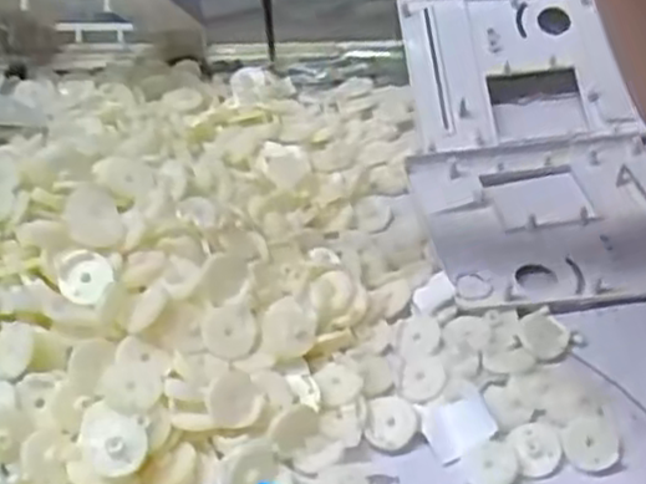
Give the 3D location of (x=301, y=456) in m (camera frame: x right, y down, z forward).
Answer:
(-0.009, 0.090, 0.359)

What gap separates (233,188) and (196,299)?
0.100m

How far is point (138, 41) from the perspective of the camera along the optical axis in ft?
1.968

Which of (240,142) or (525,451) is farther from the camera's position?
(240,142)

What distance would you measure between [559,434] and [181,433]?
157 millimetres

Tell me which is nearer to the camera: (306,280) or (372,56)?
(306,280)

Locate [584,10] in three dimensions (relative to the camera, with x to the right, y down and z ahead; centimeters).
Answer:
(16.7, -14.8, 54.9)

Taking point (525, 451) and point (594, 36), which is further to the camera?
point (594, 36)

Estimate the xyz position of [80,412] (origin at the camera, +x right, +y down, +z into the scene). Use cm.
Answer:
(-9.7, 6.9, 35.4)

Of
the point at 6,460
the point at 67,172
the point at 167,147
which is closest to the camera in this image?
the point at 6,460

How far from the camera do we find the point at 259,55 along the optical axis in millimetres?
591

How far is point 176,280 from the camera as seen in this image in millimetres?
387

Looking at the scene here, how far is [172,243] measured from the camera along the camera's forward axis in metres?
0.401

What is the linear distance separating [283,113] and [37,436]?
0.260m

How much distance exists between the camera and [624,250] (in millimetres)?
432

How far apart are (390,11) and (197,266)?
28.4cm

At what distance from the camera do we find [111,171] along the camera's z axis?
44.6cm

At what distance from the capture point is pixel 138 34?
593 mm

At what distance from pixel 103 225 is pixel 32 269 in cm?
3.6

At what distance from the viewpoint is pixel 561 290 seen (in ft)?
1.359

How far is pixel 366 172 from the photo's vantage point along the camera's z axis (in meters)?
0.500

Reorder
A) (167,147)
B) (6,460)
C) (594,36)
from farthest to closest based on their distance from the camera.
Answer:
(594,36), (167,147), (6,460)

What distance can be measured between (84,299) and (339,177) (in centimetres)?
17.3
